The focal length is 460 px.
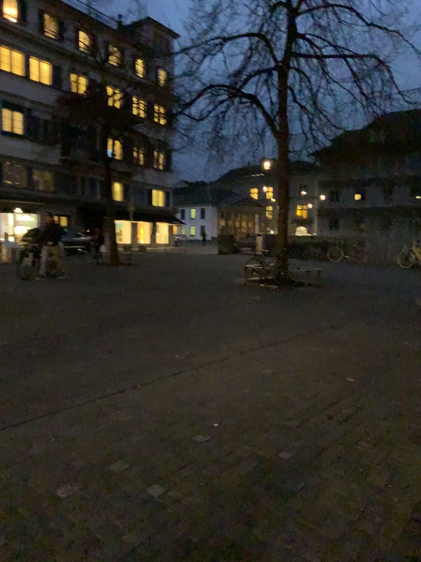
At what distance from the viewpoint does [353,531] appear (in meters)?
2.09

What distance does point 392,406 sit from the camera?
12.0 ft

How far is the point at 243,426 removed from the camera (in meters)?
3.20

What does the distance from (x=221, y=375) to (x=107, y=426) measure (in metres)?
1.49

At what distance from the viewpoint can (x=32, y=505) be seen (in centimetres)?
220

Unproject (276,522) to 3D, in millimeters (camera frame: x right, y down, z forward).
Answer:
(306, 1137, 2135)

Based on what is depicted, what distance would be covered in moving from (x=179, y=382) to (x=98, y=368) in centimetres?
83

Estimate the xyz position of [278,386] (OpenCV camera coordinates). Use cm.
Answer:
(61, 98, 409)

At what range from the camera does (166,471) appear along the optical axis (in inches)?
100

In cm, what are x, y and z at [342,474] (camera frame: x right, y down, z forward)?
(74, 111, 259)

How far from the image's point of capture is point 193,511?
219 cm

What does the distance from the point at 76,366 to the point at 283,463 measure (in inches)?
96.0

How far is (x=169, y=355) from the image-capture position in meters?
5.00

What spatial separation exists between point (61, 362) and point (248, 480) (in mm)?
2660

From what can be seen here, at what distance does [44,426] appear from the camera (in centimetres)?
308

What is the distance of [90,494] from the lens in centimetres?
231
